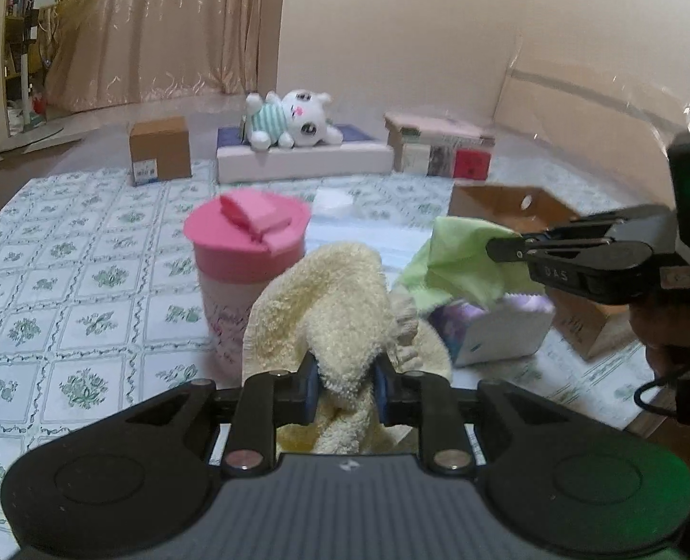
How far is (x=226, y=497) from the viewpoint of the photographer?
50mm

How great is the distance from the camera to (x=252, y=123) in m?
0.617

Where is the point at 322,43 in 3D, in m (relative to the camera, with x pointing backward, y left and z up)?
(-1.274, 0.099, 1.005)

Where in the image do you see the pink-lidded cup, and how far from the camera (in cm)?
(245, 274), 22.4 cm

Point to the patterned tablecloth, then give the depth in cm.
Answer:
[72, 274], 36.1 cm

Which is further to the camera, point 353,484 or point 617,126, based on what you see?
point 617,126

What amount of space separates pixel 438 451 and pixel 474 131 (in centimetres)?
84.9

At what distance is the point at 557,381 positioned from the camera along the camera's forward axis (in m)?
0.299

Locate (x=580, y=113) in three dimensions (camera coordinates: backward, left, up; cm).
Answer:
(-123.9, -107.8, 75.8)

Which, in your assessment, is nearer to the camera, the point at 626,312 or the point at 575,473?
the point at 575,473

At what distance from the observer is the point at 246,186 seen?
24.62 inches

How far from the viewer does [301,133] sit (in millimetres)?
634

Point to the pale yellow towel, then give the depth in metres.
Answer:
(338, 303), 0.142 metres

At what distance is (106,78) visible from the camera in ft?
4.987

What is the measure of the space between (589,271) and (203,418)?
18.6 centimetres

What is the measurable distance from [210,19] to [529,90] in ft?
6.047

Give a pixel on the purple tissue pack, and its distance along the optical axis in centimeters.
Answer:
(492, 325), 28.6 centimeters

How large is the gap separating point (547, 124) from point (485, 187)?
1.309 metres

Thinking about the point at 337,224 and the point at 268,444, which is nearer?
the point at 268,444

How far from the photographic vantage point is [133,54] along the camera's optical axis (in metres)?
1.500

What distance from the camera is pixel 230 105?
1.515 metres
